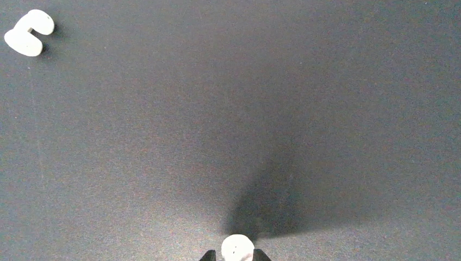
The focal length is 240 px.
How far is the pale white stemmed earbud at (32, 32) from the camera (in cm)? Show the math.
Actual size ≈ 2.8 cm
Opposite edges: (15, 50), (49, 16)
Size in pixels = √((49 − 15)² + (50 − 16)²) = 48 px
Depth = focal length × actual size / size in pixels = 240 × 2.8 / 48 = 14.0 cm
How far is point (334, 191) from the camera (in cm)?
11.6
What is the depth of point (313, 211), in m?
0.117
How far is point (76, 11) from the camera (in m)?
0.142
